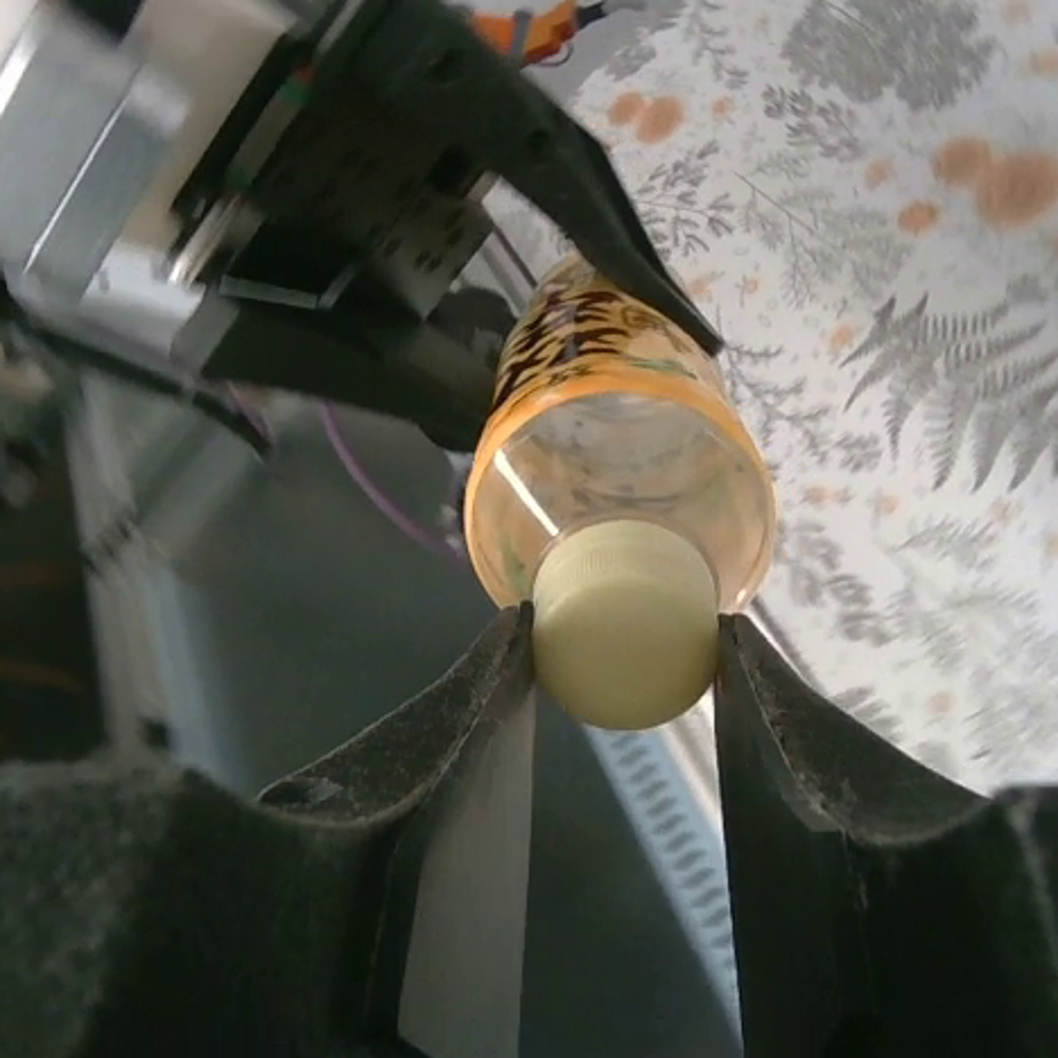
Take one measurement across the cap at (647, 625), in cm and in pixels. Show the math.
Physical span ≈ 2.9 cm
Edge pixels: (534, 625), (717, 625)
Span in pixels = 717 - 534 = 183 px
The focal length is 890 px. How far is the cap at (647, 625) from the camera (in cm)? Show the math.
Distance from the camera = focal length × physical span / span in pixels = 890 × 2.9 / 183 = 14.1 cm
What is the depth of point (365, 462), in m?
0.745
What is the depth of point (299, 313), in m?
0.215
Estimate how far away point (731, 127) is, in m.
0.615
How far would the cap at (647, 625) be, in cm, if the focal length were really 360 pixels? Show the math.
Distance from the camera = focal length × physical span / span in pixels = 360 × 2.9 / 183 = 5.7 cm
